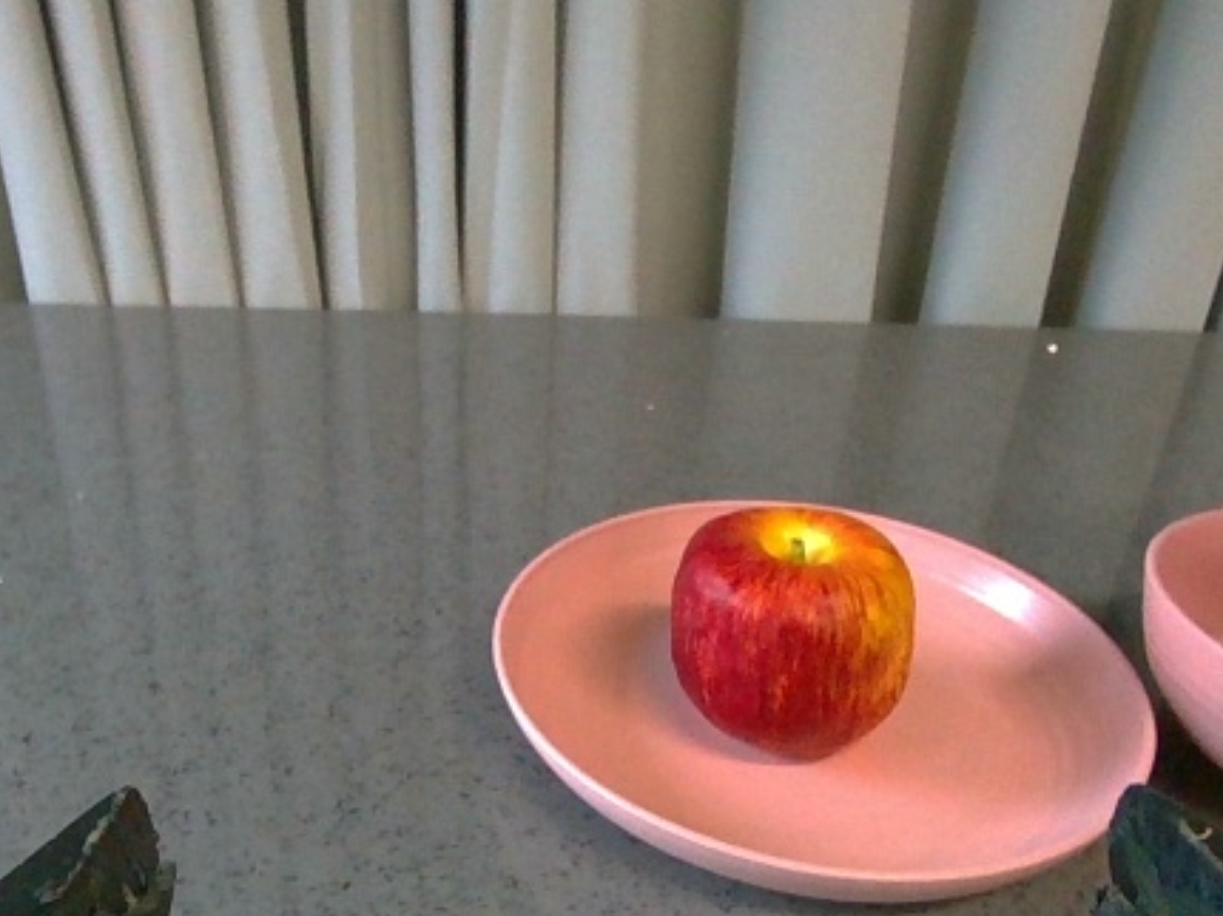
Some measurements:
Question: How wide does the apple measure? A rough figure will do.
Answer: 7 cm

Question: What is the depth value of the plate? A rough figure will do.
Answer: 31 cm

